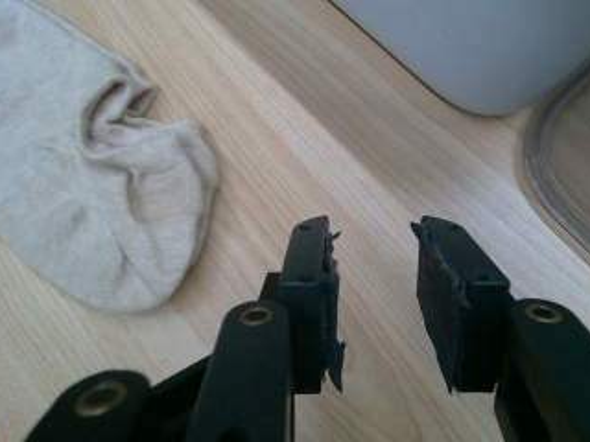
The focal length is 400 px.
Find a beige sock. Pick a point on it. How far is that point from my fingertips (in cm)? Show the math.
Where the fingertips would meet: at (372, 244), depth ≈ 11.2 cm
Beige sock: at (83, 179), depth ≈ 16.9 cm
Ahead = object depth - fingertip depth = 16.9 - 11.2 = 5.7 cm
Right of the fingertips ≈ -11.8 cm
Down from the fingertips ≈ -2.4 cm
Total distance = √(ahead² + right² + down²) = √(5.7² + (-11.8)² + (-2.4)²) = 13.3 cm
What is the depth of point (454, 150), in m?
0.169
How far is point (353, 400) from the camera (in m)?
0.147
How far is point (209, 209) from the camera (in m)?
0.162
